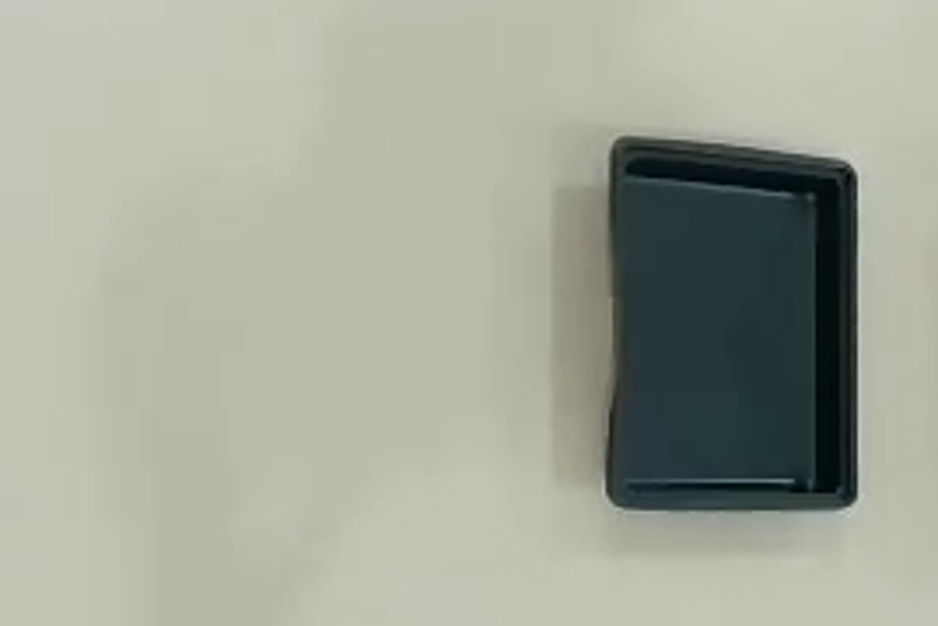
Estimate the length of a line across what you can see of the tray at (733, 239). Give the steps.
Real size ~ 12.9 cm
Edges: (617, 323), (855, 323)
Size in the image = 855 - 617 = 238 px
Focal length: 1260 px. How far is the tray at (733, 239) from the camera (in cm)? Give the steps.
Distance from the camera = focal length * real size / size in the image = 1260 * 12.9 / 238 = 68.3 cm
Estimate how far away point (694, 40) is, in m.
0.670
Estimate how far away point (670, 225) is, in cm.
66.3
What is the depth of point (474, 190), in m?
0.632
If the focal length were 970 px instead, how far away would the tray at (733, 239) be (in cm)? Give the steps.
Distance from the camera = focal length * real size / size in the image = 970 * 12.9 / 238 = 52.6 cm
